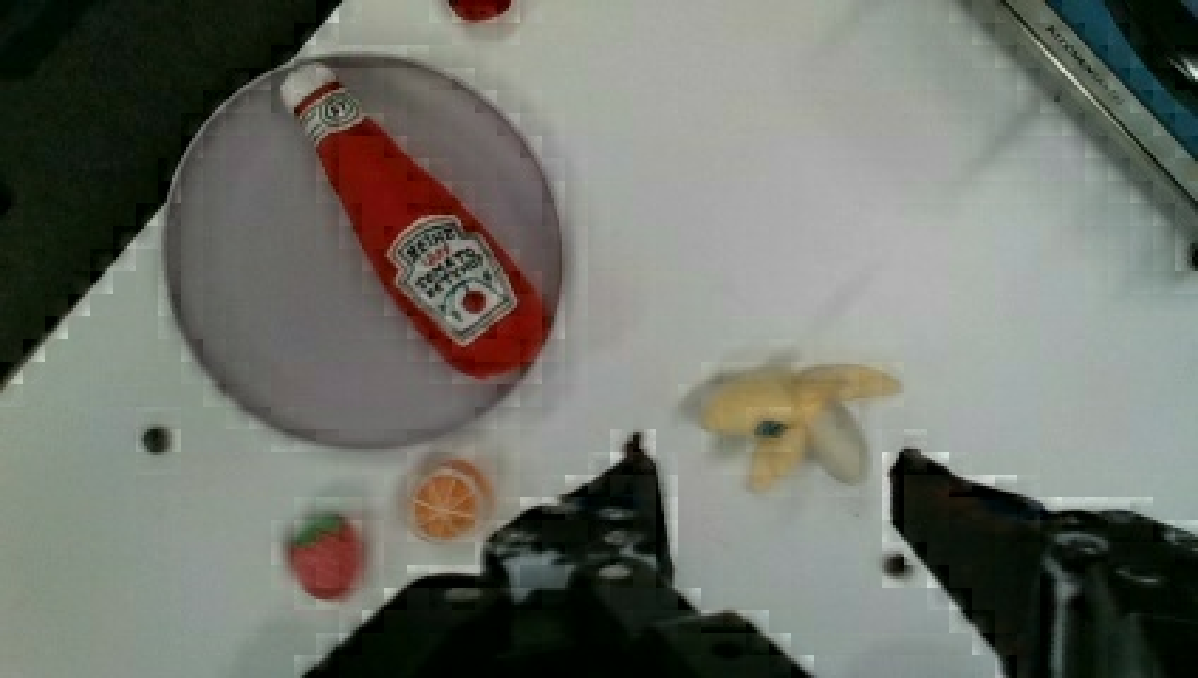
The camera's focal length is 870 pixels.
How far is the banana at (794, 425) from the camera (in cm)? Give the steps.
Actual size: about 6.9 cm
Edges: (789, 359), (798, 464)
Apparent size = sqrt((798 - 789)^2 + (464 - 359)^2) = 105 px
Distance from the camera = focal length * actual size / apparent size = 870 * 6.9 / 105 = 57.2 cm
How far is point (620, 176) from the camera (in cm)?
58.8
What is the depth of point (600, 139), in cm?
59.3
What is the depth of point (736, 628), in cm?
8.9
